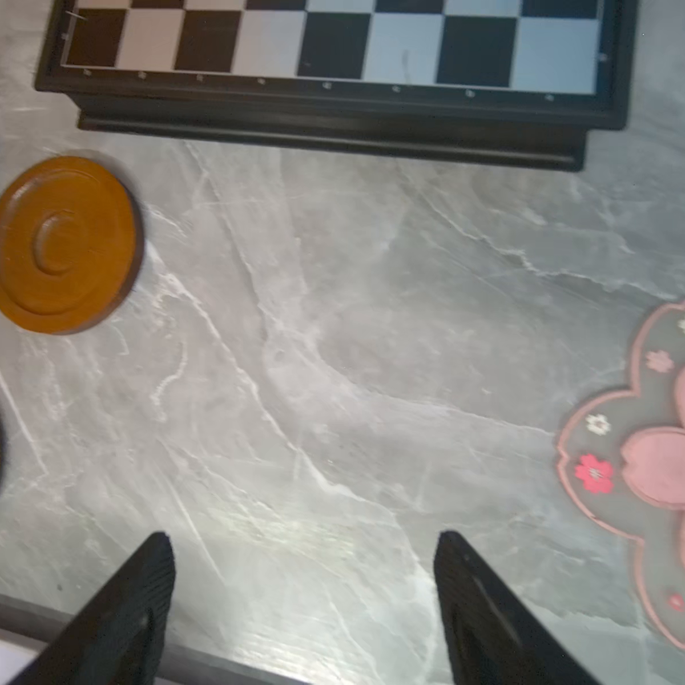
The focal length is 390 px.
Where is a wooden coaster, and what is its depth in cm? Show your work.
Pixel: (63, 253)
Endpoints: (29, 169), (91, 325)
Apparent span = sqrt((91 - 29)**2 + (325 - 169)**2) = 168 px
Physical span ~ 11.3 cm
Depth = focal length * physical span / apparent span = 390 * 11.3 / 168 = 26.2 cm
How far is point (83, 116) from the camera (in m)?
0.26
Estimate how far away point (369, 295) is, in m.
0.22
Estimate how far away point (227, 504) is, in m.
0.22
